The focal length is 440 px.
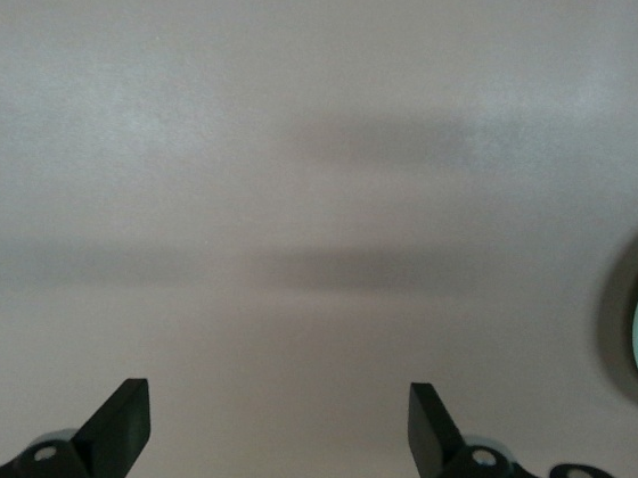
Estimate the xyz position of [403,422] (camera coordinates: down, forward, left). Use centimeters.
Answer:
(15.0, 36.2, -6.9)

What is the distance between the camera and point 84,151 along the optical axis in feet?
0.965

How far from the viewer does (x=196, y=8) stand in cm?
27.9

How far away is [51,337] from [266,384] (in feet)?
0.540

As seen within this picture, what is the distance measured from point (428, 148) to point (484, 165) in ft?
0.141

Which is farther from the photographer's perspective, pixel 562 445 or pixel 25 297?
pixel 562 445

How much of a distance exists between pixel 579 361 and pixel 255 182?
11.61 inches

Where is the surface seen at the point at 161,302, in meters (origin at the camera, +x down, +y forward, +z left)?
(0.047, 0.323, 0.117)

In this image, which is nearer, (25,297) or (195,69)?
(195,69)

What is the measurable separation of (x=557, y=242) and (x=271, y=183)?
21.8cm

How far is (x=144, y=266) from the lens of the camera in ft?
1.036

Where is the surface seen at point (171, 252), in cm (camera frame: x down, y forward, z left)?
(0.9, 31.5, 10.6)

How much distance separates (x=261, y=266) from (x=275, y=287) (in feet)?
0.061

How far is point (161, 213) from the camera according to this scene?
307 mm

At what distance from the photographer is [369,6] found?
0.940ft

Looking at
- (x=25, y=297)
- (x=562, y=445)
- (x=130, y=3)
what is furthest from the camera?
(x=562, y=445)

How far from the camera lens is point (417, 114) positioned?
0.305 metres

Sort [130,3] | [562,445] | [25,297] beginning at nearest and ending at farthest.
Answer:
[130,3], [25,297], [562,445]

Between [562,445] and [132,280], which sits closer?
[132,280]

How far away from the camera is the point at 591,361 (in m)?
0.361

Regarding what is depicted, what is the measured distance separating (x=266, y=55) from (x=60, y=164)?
158 mm

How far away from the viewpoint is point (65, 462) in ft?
0.326

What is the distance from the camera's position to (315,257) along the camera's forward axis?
1.061 ft
